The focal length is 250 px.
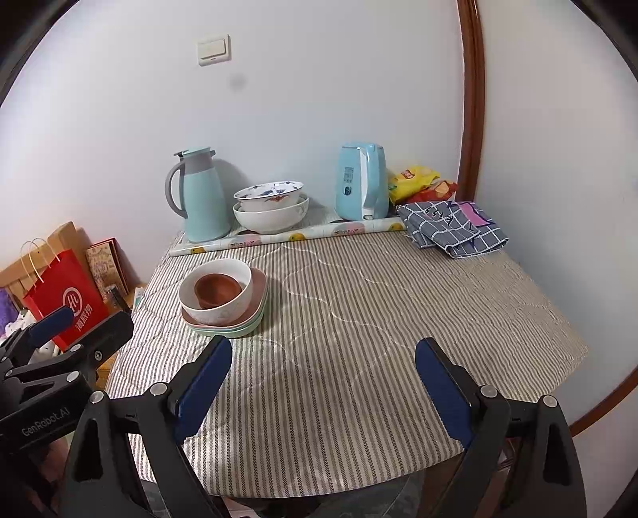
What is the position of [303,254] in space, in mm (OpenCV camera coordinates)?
(-45, -38, 532)

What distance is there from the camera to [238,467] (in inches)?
7.85

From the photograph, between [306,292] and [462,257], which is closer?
[306,292]

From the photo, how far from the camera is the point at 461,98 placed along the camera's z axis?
1.926 ft

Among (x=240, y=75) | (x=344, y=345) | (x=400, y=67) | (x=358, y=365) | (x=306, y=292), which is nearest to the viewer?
(x=358, y=365)

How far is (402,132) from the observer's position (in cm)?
64.6

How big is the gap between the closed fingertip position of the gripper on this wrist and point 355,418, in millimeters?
189

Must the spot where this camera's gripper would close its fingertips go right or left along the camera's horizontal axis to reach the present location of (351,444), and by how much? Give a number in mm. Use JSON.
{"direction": "right", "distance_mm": 30}

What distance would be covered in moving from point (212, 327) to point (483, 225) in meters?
0.67

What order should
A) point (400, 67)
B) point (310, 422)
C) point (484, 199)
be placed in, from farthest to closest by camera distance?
point (484, 199) > point (400, 67) > point (310, 422)

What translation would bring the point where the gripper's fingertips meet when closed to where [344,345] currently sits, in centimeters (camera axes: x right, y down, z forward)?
(2.9, 6.9, 21.3)

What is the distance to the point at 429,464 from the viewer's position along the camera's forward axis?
195 millimetres

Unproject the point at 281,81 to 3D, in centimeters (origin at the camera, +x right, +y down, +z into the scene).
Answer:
(-11.4, -51.0, 50.6)

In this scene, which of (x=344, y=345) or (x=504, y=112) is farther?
(x=504, y=112)

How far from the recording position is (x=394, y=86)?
21.86 inches

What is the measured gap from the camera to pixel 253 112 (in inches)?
21.37

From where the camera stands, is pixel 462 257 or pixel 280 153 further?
pixel 280 153

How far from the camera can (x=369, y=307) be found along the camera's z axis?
1.318ft

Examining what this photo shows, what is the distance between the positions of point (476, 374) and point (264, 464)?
0.30 m

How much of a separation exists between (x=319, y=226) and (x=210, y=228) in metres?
0.28

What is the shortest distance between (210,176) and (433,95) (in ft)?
2.35

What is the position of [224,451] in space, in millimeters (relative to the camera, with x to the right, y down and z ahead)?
(-117, 211, 213)

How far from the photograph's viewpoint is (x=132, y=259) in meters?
0.69

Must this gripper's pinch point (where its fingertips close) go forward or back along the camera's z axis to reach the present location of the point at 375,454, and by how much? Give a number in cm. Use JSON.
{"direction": "forward", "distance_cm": 8.5}

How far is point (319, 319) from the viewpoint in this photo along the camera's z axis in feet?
1.26

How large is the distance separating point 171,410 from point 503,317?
18.99 inches

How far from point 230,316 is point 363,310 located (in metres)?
0.21
